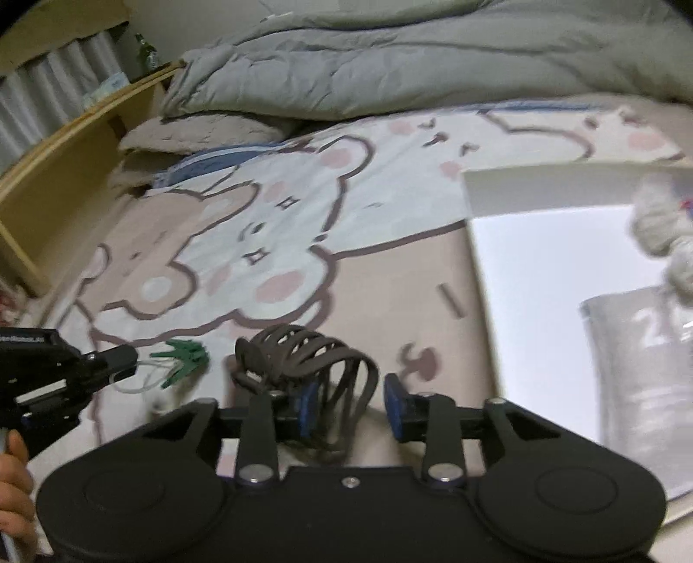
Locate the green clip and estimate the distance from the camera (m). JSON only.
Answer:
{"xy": [184, 353], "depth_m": 0.243}

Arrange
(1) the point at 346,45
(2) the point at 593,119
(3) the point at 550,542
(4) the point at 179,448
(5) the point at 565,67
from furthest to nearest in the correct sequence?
1. (1) the point at 346,45
2. (5) the point at 565,67
3. (2) the point at 593,119
4. (4) the point at 179,448
5. (3) the point at 550,542

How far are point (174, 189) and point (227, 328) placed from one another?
1.529 ft

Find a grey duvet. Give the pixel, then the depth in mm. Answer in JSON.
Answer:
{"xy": [390, 56], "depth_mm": 541}

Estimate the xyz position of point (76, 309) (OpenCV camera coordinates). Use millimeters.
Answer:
(-447, 14, 378)

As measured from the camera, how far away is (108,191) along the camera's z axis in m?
0.83

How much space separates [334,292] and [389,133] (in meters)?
0.28

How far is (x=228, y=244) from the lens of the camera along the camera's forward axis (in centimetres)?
39.7

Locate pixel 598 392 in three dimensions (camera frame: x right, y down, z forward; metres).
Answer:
(0.145, 0.054, 0.145)

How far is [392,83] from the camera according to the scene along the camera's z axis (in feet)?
1.76

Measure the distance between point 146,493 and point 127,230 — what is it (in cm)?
63.7

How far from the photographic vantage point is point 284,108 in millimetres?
592

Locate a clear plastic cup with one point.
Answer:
(641, 368)

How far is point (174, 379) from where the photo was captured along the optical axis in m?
0.24

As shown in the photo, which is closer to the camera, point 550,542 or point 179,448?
point 550,542

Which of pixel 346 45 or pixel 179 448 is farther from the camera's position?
pixel 346 45

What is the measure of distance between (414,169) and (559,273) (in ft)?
0.73

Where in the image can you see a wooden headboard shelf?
(65,147)

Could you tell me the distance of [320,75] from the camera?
56.3 cm

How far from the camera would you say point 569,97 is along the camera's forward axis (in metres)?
0.45

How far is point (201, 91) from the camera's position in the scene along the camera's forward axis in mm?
538

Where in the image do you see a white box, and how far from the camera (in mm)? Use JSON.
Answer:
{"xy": [542, 277], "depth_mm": 213}
